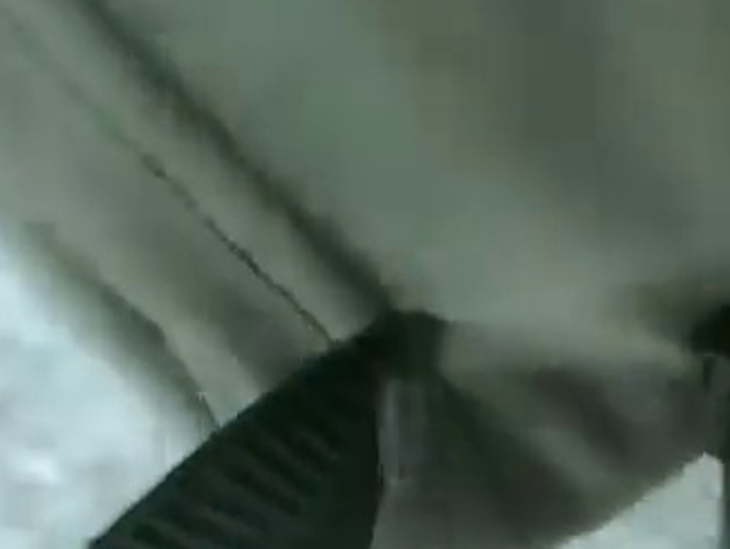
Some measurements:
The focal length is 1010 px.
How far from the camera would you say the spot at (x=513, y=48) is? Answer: Approximately 10.0 cm
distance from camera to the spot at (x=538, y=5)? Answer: Approximately 9.7 cm
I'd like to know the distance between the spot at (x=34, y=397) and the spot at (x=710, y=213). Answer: Approximately 8.6 cm
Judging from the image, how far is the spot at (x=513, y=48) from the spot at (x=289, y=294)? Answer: Approximately 3.8 cm
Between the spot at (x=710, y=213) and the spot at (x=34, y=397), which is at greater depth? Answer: The spot at (x=34, y=397)
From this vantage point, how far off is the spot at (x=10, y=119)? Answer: Approximately 11.0 cm
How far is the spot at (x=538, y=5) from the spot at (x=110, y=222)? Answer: Approximately 5.2 cm
